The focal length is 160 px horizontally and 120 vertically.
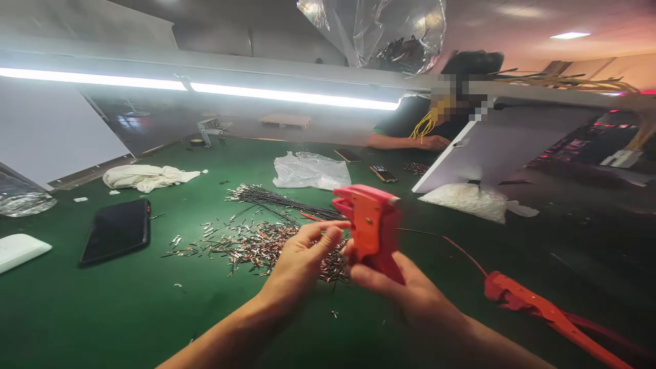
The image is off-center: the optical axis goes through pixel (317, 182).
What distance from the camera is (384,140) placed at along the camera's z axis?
0.811 meters

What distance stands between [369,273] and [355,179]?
1.512 ft

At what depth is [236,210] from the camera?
0.390 metres

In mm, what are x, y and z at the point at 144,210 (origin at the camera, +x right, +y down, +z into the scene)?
(-373, 79, 350)

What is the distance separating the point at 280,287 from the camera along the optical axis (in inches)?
5.65

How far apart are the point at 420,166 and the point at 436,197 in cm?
31.1

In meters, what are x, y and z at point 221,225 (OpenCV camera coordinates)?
(-0.206, 0.122, 0.349)

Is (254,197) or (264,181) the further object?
(264,181)

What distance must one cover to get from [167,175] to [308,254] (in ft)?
1.691

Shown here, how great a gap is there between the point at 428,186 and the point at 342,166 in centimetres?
29.7

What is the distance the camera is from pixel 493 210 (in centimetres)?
41.7

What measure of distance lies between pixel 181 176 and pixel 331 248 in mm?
534

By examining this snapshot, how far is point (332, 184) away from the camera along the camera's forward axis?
1.623ft

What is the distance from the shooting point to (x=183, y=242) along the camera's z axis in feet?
1.010

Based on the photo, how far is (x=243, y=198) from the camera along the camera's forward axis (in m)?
0.428

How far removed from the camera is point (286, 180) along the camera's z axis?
0.483 m

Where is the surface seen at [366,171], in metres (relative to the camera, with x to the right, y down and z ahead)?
(0.197, -0.062, 0.647)

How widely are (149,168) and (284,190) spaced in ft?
1.216

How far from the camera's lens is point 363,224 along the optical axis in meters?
0.144
